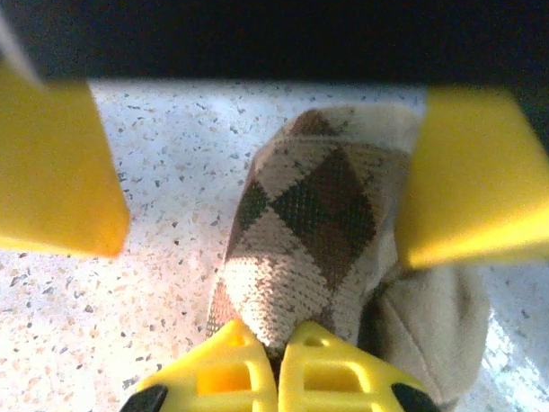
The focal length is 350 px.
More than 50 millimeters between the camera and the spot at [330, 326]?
yes
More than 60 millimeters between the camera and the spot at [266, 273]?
yes
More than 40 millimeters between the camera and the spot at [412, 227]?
yes
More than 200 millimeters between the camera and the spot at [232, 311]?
no
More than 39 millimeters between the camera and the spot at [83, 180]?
yes
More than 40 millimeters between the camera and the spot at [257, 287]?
yes
